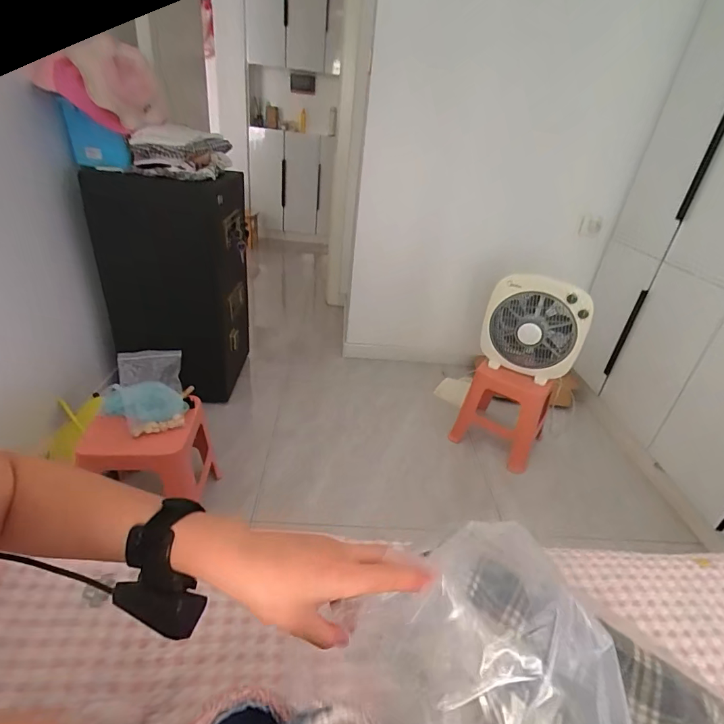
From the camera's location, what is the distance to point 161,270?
1542 mm

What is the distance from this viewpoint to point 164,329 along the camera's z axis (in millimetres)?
1690

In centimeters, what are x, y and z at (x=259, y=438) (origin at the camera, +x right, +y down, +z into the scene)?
(-44.1, 33.0, 177.3)

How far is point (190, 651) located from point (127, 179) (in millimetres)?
1312

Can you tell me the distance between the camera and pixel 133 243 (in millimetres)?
1465

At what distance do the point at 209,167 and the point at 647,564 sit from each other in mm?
1516

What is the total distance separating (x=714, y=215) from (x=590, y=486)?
1.197 m

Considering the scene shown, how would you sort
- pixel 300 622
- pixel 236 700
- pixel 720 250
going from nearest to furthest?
pixel 236 700
pixel 300 622
pixel 720 250

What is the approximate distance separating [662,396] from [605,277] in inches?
23.12

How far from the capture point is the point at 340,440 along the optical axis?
5.550 ft

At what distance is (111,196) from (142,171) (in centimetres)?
15.9

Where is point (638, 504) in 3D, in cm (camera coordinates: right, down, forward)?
(112.3, 57.7, 167.2)

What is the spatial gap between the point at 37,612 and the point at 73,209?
124.7 centimetres

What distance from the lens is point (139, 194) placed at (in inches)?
52.43

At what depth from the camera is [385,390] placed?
1908 millimetres

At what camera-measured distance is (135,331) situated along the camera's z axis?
1.673 metres

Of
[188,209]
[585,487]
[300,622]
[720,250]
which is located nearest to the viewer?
[300,622]

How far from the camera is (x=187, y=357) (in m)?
1.748

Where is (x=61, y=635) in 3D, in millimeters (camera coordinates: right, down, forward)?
(-408, 373, 560)

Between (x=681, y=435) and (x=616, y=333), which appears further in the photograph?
(x=616, y=333)

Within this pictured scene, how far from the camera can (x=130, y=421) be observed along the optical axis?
1072 mm

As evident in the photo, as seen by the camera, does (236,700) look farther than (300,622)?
No

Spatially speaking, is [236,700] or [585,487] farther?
[585,487]
